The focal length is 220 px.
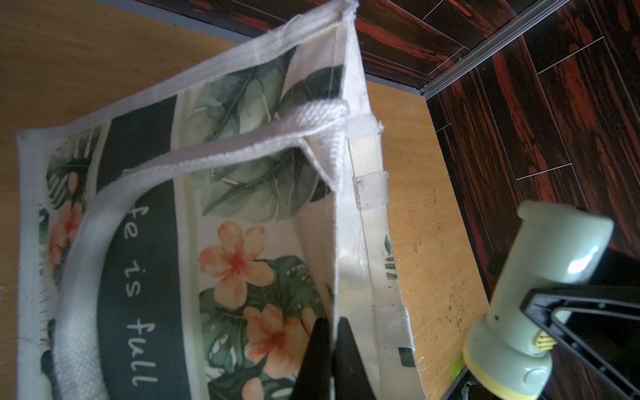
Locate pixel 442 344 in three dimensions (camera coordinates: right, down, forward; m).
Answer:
(0.272, 0.314, 0.522)

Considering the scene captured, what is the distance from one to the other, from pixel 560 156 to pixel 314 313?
2.543 feet

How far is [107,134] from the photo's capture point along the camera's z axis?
0.502ft

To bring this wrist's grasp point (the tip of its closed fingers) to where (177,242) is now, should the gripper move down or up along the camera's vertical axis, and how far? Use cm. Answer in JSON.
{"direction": "up", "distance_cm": 3.0}

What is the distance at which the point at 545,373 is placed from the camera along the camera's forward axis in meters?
0.162

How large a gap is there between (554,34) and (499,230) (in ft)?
1.601

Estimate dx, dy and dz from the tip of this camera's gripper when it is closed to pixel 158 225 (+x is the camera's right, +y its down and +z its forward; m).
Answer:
(-0.092, -0.038, 0.027)

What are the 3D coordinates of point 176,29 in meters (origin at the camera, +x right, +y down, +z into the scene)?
(-0.226, -0.245, 0.340)

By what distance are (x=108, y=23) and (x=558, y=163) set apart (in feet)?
3.040

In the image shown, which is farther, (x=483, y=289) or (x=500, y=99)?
(x=483, y=289)

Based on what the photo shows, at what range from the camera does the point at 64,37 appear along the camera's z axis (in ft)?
0.856

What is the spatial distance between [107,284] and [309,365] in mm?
125

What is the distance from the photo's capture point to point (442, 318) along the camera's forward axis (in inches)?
21.56

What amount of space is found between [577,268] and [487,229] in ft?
2.148

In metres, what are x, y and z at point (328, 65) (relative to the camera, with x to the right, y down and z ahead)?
(0.001, -0.052, 0.092)

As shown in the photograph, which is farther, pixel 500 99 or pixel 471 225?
pixel 471 225

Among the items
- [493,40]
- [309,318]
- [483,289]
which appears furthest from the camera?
[483,289]

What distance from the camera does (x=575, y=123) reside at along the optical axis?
1.755 ft

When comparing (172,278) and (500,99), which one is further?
(500,99)

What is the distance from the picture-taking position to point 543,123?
1.901 ft

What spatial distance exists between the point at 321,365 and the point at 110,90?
1.232 feet

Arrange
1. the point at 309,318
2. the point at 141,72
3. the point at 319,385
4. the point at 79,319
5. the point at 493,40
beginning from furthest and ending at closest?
1. the point at 493,40
2. the point at 141,72
3. the point at 79,319
4. the point at 309,318
5. the point at 319,385

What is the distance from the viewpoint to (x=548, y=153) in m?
0.581

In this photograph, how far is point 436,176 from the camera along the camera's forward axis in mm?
709

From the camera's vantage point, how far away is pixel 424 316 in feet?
1.674

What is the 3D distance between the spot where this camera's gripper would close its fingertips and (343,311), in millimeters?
118

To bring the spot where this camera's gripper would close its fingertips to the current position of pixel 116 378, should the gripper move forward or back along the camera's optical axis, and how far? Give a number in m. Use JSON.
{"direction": "forward", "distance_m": 0.022}
